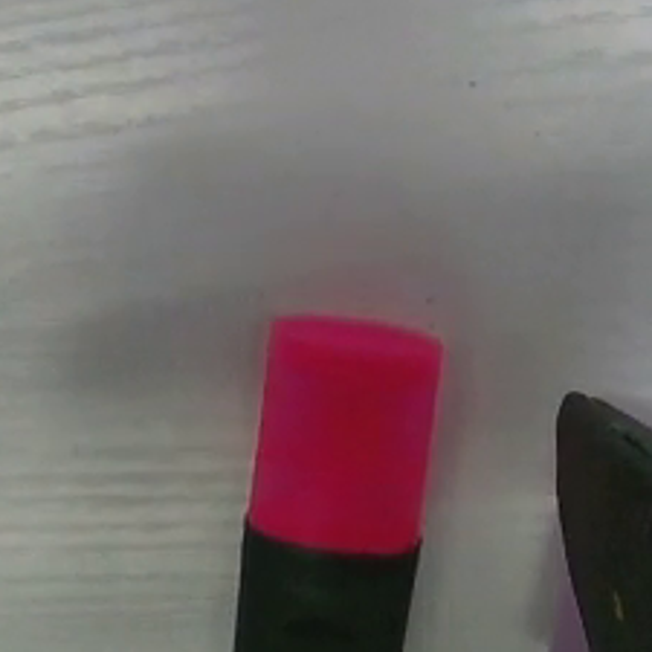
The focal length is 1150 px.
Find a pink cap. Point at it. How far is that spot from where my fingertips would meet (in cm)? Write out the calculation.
Where the fingertips would meet: at (229, 431), depth ≈ 14.9 cm
Pink cap: at (352, 389), depth ≈ 16.8 cm
Ahead = object depth − fingertip depth = 16.8 − 14.9 = 1.9 cm
Right of the fingertips ≈ 1.7 cm
Down from the fingertips ≈ -0.4 cm
Distance = √(ahead² + right² + down²) = √(1.9² + 1.7² + (-0.4)²) = 2.6 cm
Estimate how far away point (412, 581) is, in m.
0.180
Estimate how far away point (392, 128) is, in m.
0.174
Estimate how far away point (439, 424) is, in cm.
18.3
